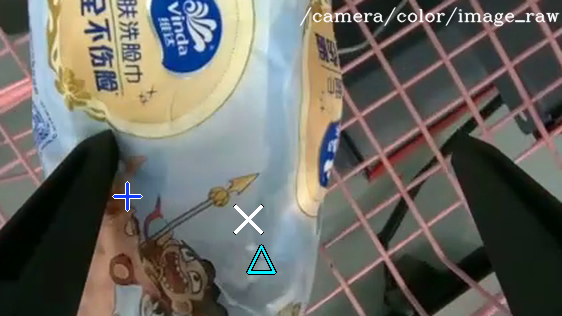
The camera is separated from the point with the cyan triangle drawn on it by 127 millimetres.
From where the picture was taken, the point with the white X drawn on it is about 126 millimetres away.
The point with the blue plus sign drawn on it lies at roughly 123 millimetres from the camera.
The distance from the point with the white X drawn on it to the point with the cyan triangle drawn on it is 13 millimetres.
